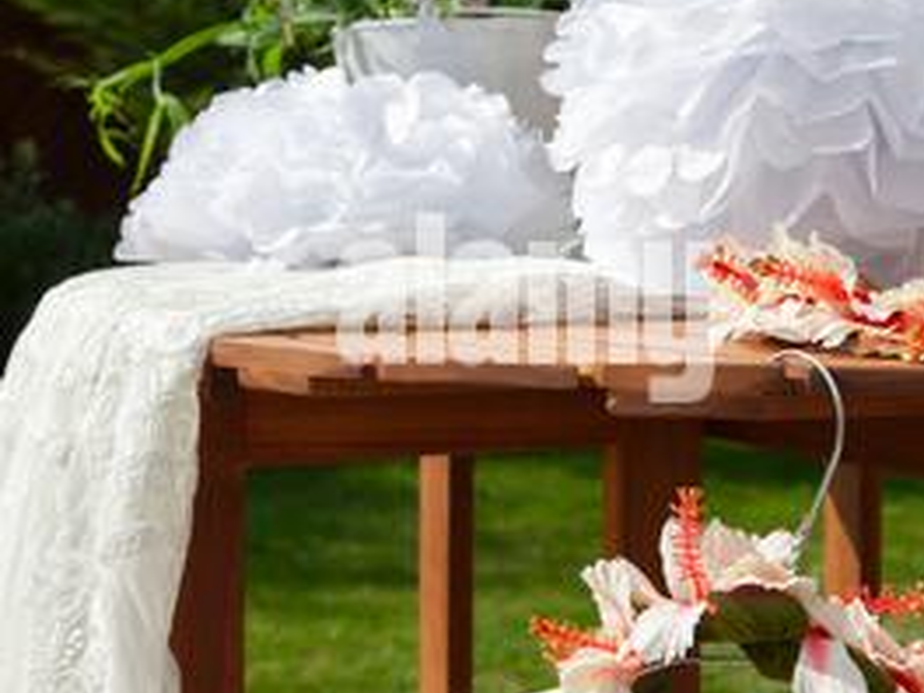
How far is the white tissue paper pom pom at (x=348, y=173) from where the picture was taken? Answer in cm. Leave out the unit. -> 264.4
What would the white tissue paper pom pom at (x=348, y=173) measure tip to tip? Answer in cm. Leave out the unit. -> 26.7
